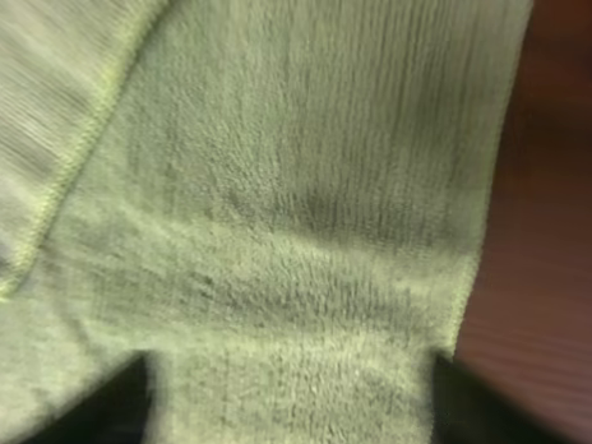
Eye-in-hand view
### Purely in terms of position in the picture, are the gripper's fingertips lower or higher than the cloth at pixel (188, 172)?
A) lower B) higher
A)

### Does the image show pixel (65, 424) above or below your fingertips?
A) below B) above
A)

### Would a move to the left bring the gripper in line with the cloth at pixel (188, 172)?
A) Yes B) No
A)

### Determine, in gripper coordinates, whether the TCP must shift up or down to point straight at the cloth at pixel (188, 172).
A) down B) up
B)

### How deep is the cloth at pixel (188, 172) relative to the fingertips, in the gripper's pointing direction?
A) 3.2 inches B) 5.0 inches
A)

